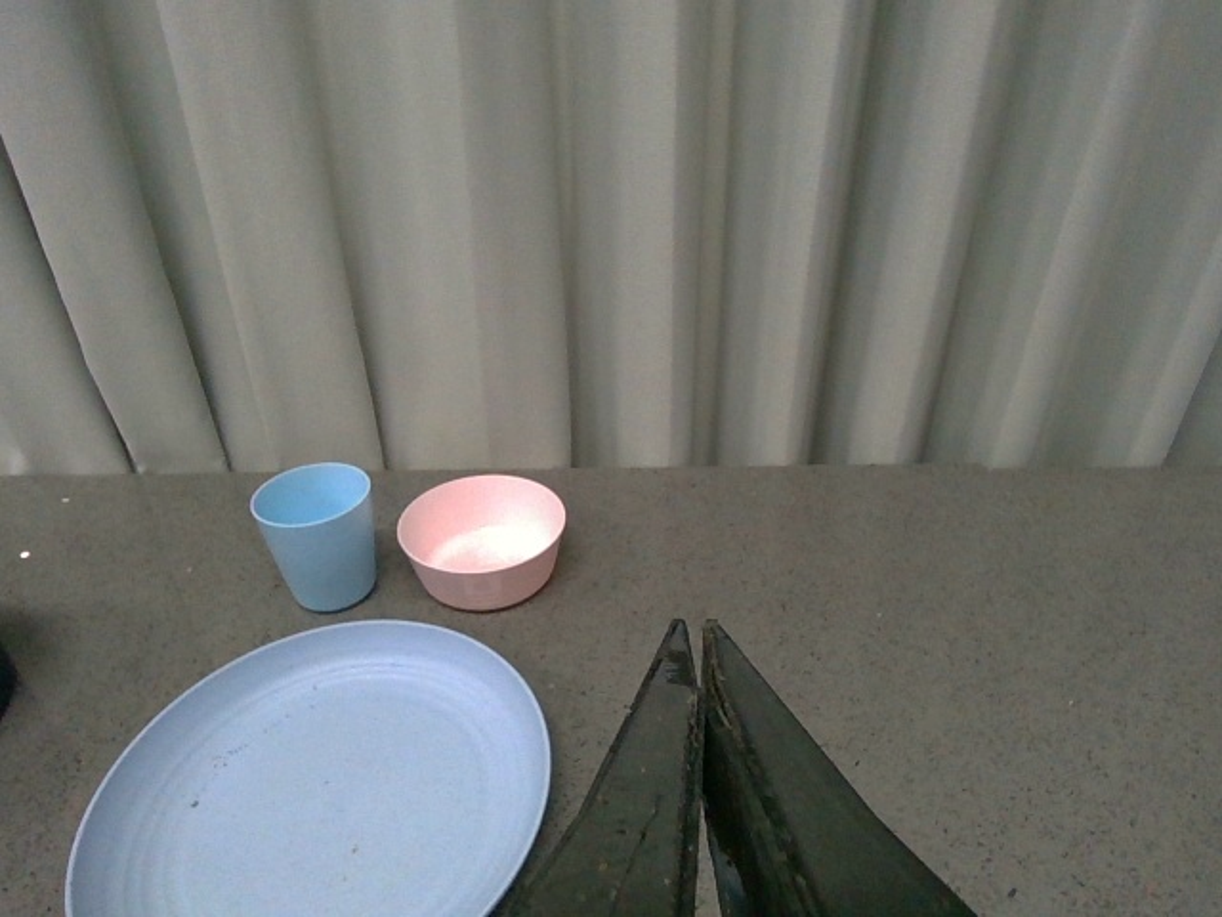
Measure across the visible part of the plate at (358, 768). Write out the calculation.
Physical size ~ 21.6 cm
Opposite edges: (111, 768), (548, 768)
Size in pixels = 548 - 111 = 437 px
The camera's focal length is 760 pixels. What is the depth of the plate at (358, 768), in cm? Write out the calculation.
Distance = focal length * physical size / size in pixels = 760 * 21.6 / 437 = 37.6 cm
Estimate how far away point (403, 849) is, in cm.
36.4
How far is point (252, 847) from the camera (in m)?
0.36
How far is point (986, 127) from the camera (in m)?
0.56
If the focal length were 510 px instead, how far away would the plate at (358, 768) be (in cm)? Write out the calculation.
Distance = focal length * physical size / size in pixels = 510 * 21.6 / 437 = 25.2 cm
